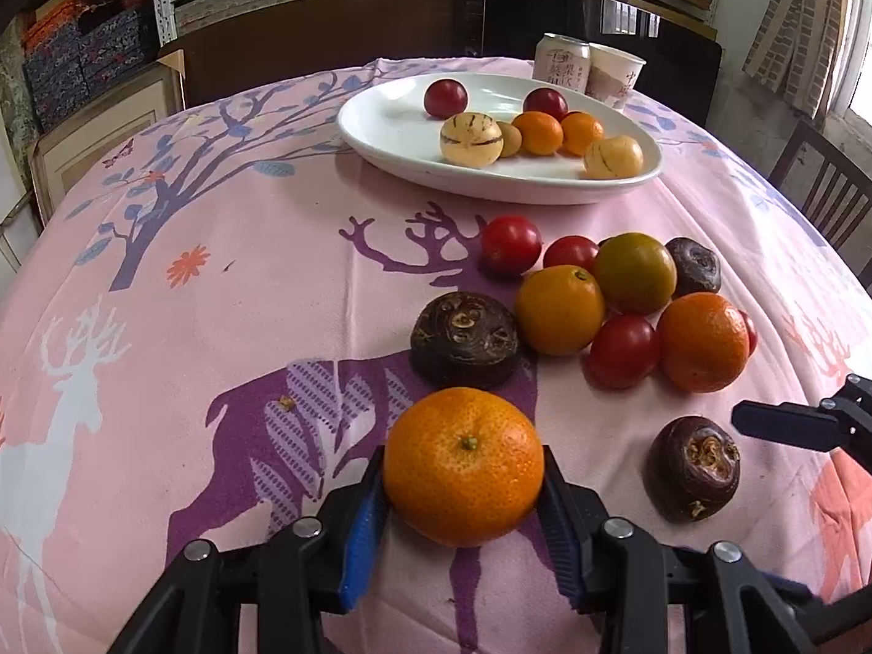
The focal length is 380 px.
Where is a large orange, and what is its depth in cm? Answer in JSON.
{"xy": [465, 467], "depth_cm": 9.0}
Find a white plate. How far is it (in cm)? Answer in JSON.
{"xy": [386, 125], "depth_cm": 26.9}
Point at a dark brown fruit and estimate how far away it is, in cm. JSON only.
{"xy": [694, 462], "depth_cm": 11.6}
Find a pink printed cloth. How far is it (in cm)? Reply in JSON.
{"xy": [194, 361], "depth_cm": 14.6}
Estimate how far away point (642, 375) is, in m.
0.145
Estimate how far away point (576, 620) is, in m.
0.102
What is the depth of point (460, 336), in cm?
13.8
